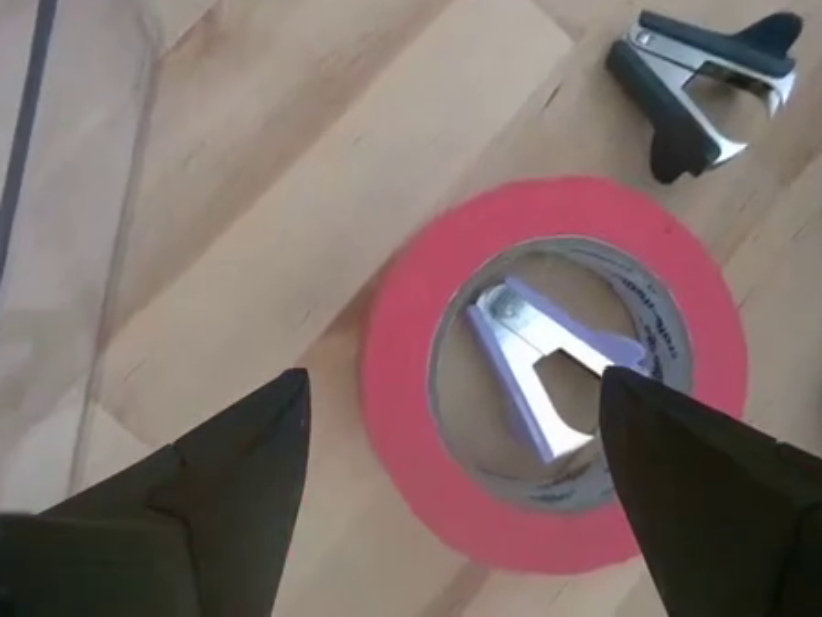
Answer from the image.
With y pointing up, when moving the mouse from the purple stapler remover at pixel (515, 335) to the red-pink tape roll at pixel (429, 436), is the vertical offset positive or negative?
Negative.
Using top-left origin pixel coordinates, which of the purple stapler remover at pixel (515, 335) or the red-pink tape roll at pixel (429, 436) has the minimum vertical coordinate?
The purple stapler remover.
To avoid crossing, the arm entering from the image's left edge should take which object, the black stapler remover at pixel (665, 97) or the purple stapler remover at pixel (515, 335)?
The purple stapler remover.
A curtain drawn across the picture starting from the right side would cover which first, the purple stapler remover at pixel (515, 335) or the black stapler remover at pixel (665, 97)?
The black stapler remover.
